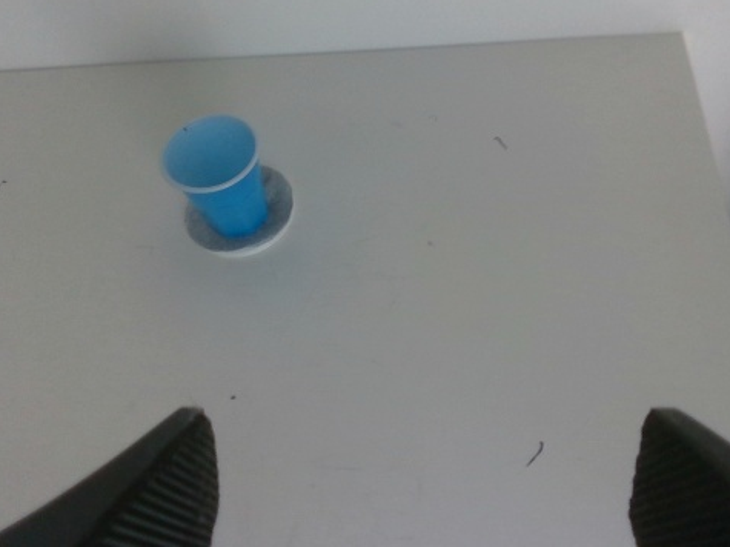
[INFO] the cup side relative to gripper (left/right): Left
[INFO] gripper advance to level with the cup: 41 centimetres
